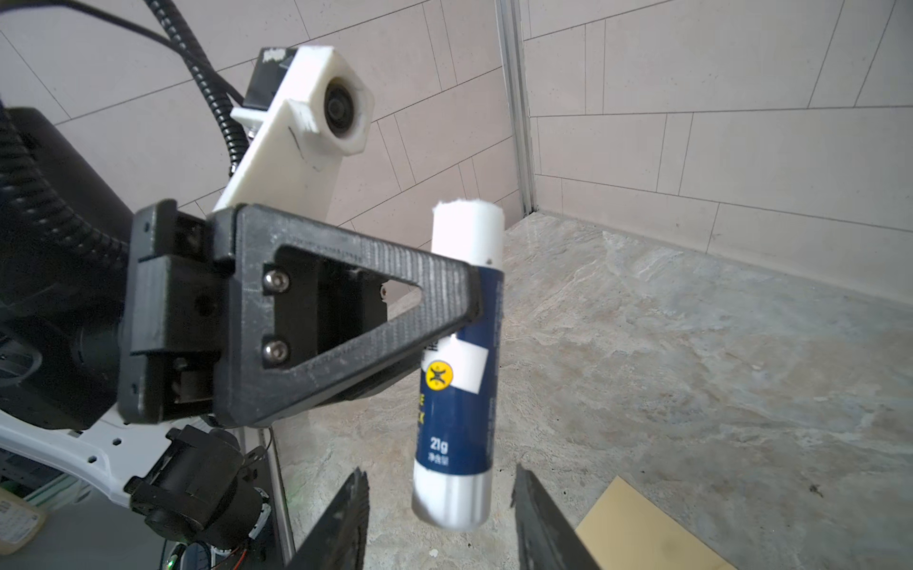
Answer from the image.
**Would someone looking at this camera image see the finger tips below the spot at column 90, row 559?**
no

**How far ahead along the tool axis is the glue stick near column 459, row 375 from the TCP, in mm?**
about 14mm

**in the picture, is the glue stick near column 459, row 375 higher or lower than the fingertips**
higher

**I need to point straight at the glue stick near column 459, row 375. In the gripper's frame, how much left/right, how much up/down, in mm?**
right: 7mm, up: 28mm

